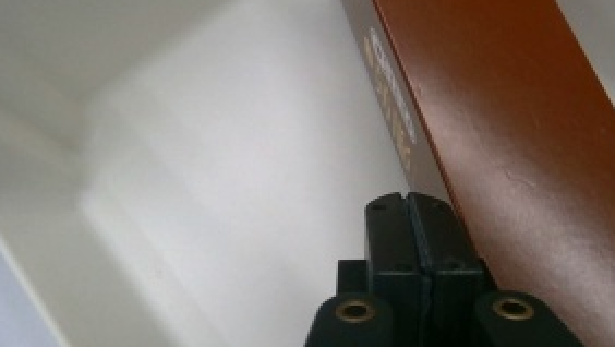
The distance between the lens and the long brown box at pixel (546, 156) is 110 mm.
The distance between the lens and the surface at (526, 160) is 110 mm.
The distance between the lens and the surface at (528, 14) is 125 mm.
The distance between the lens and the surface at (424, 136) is 119 mm.
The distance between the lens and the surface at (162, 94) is 200 mm.
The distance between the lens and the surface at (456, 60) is 124 mm.
